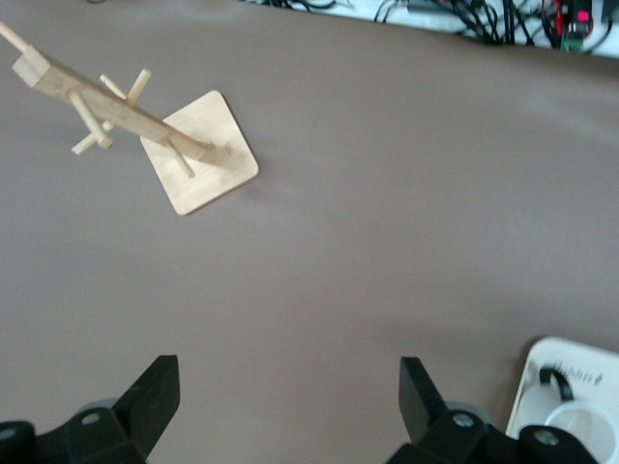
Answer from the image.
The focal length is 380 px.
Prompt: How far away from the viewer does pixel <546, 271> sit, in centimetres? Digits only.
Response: 58.2

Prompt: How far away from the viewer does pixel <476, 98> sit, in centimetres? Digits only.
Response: 59.3

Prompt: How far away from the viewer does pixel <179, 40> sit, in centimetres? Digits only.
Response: 64.5

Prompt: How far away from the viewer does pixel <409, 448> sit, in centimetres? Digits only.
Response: 8.6

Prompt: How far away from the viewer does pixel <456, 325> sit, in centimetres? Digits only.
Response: 59.7

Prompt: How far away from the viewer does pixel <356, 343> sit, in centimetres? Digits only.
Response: 61.4

